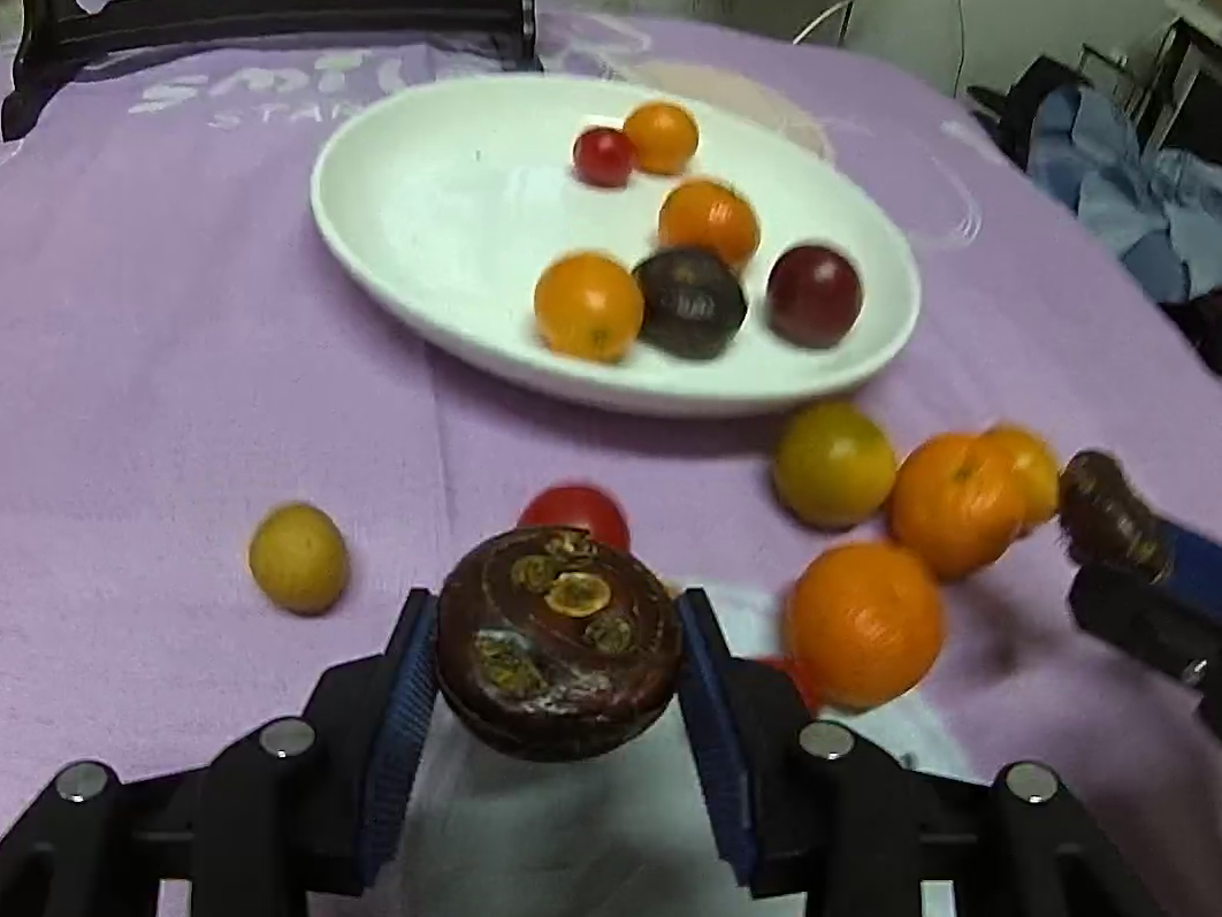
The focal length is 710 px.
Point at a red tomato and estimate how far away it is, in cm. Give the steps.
Position in the image: (588, 502)
Edge pixels: (533, 500), (626, 523)
Size in pixels = √((626 − 533)² + (523 − 500)²) = 96 px
True size ≈ 2.4 cm
Depth = focal length × true size / size in pixels = 710 × 2.4 / 96 = 17.8 cm
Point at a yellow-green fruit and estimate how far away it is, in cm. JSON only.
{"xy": [295, 555], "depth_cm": 15.8}
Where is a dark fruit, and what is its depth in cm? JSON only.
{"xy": [690, 289], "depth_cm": 23.7}
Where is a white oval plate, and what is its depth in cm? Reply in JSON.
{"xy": [448, 196], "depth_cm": 30.3}
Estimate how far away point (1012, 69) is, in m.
1.08
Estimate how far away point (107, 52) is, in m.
0.37
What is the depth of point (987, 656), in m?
0.18
